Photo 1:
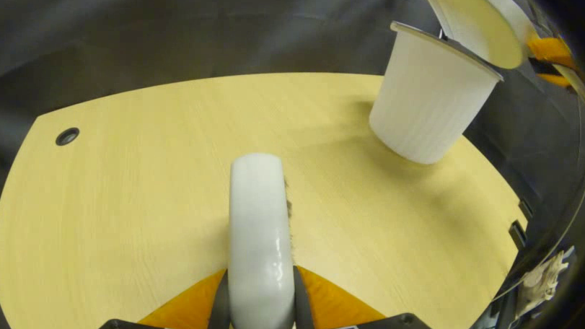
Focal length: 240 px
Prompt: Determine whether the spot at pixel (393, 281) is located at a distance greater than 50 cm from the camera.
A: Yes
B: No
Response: B

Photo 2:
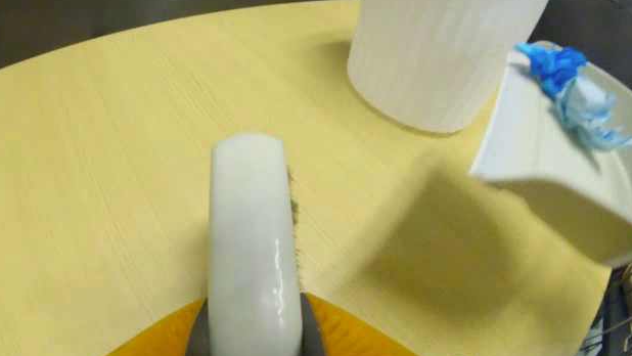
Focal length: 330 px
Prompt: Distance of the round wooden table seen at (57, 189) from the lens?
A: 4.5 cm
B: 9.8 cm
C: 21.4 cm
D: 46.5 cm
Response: C

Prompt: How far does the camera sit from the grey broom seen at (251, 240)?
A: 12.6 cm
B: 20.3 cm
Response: A

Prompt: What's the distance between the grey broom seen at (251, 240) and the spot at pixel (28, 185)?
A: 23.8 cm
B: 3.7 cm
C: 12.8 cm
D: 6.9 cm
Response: A

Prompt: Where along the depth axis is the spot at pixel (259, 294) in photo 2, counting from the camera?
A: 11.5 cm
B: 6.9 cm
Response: A

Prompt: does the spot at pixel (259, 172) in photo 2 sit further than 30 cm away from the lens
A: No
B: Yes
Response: A

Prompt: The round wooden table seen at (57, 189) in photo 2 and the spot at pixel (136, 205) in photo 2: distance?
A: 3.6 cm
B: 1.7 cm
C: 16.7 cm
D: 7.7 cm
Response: D

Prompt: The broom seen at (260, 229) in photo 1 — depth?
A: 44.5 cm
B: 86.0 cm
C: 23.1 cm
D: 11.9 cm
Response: D

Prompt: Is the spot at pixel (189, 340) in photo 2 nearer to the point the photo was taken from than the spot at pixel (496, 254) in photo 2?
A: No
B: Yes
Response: B

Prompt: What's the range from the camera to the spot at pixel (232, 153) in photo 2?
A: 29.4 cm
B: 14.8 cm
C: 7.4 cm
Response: B

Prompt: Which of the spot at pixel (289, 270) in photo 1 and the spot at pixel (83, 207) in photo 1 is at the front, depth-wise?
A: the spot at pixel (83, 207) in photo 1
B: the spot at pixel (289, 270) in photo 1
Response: B

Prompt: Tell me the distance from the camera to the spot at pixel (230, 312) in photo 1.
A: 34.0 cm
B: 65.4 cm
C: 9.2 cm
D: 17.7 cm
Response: C

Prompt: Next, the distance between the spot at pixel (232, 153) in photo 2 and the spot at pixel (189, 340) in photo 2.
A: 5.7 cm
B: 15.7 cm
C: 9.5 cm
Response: C

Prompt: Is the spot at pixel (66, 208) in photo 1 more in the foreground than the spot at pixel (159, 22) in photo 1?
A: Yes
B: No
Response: A

